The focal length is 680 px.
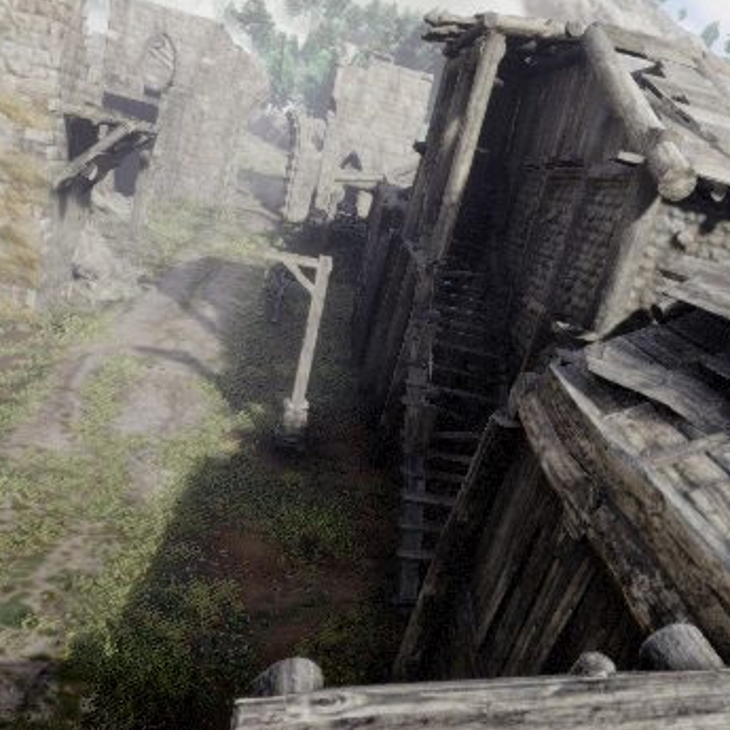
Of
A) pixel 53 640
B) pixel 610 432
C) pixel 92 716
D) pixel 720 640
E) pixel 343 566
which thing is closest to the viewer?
pixel 720 640

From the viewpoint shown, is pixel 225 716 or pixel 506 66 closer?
pixel 225 716

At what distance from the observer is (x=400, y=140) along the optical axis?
145 feet

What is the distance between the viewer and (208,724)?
8975mm

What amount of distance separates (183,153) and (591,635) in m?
43.1

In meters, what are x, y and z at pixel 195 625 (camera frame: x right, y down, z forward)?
(-2.47, 3.91, 10.70)

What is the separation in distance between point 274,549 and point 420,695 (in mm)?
10494

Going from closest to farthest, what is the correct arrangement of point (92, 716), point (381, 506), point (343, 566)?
1. point (92, 716)
2. point (343, 566)
3. point (381, 506)

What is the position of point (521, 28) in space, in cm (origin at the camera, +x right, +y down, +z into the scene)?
(343, -729, 1422)

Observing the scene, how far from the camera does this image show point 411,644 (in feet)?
29.6

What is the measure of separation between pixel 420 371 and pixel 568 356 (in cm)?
718

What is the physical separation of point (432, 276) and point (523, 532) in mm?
9590

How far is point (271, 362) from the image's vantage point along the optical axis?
882 inches

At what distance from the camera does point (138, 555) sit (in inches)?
465

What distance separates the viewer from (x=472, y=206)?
64.7 feet

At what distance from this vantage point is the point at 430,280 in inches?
612

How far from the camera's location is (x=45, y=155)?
20.4 meters

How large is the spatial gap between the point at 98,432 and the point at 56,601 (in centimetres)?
582

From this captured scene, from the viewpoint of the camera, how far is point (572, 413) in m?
6.24

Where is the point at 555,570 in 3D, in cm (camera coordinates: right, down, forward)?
(171, 182, 588)

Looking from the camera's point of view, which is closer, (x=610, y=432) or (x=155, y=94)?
(x=610, y=432)

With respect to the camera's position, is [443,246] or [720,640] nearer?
[720,640]

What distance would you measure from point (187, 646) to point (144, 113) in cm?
3925
